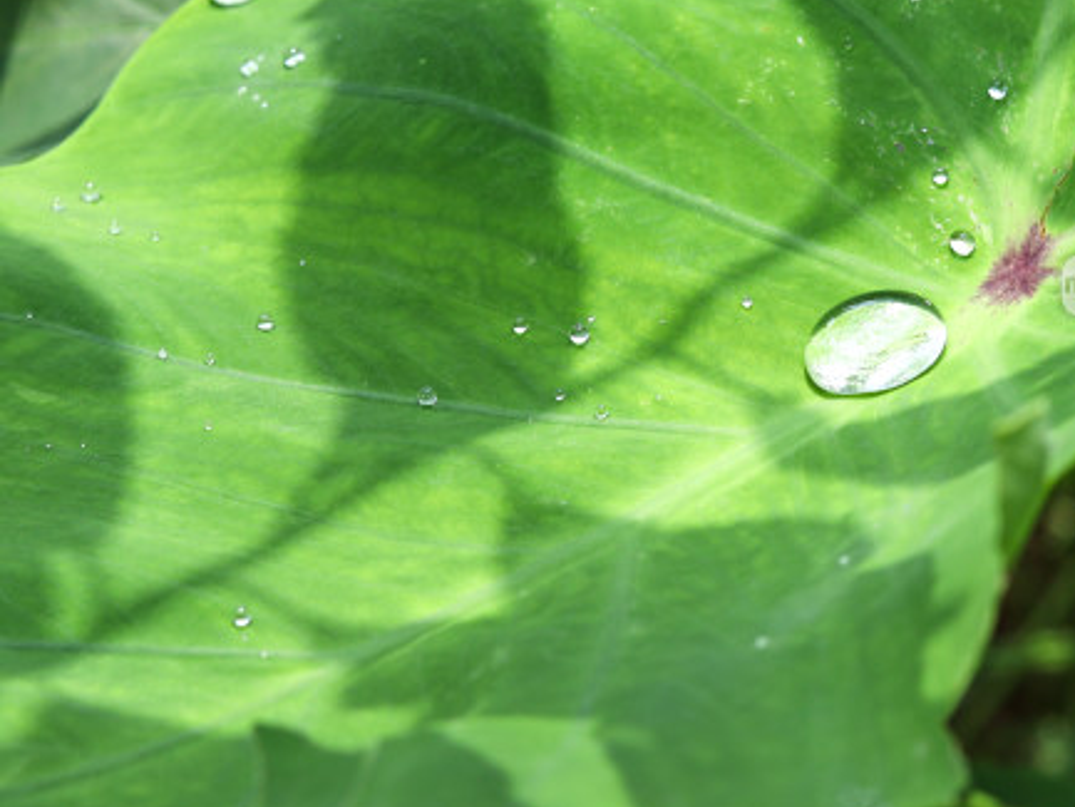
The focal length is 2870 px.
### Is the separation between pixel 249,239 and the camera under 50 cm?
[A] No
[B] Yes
B

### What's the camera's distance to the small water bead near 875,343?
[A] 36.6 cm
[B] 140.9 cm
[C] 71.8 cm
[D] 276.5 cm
A

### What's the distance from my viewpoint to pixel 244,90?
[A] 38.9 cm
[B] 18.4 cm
A

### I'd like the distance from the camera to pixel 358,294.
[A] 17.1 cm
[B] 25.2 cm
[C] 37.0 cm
C

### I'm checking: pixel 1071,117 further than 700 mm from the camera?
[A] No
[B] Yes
A

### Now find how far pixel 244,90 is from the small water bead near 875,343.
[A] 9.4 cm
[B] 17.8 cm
A

